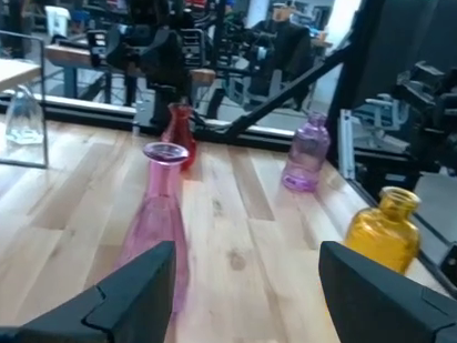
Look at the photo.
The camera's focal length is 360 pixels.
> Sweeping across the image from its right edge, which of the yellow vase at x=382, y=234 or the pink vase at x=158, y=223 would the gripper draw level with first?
the yellow vase
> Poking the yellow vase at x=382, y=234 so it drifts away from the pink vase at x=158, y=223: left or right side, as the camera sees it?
left
